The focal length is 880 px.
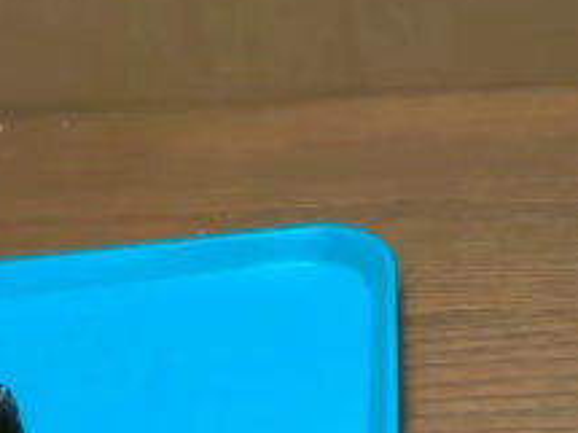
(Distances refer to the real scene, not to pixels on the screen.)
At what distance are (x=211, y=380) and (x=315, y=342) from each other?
0.048 metres

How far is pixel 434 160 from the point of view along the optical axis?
1.793 ft

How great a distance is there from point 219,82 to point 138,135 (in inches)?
2.88

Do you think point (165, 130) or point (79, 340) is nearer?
point (79, 340)

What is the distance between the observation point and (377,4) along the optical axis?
24.17 inches

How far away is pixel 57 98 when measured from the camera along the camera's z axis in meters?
0.729

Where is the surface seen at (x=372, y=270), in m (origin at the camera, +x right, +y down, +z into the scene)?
(0.042, 0.026, 0.434)

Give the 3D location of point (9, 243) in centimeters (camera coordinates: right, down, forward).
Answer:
(-16.3, 1.4, 55.9)

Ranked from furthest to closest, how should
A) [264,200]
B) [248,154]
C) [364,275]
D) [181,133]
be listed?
[181,133]
[248,154]
[264,200]
[364,275]

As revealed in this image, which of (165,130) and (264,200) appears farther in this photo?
(165,130)

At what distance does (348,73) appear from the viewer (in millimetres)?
651

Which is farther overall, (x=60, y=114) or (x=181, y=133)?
(x=60, y=114)

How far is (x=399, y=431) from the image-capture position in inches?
13.37

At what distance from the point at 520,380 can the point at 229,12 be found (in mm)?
386

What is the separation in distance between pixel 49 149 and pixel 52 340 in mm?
248

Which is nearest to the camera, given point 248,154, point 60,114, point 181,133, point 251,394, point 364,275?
point 251,394

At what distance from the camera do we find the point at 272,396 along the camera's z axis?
0.385m

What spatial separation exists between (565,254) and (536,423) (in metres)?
0.118

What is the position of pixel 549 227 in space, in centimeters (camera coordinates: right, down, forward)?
(13.9, 0.6, 45.4)

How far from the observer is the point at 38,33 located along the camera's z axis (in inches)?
27.61

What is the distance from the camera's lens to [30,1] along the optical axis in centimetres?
68.7

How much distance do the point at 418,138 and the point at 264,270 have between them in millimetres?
166

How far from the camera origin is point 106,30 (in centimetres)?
68.4
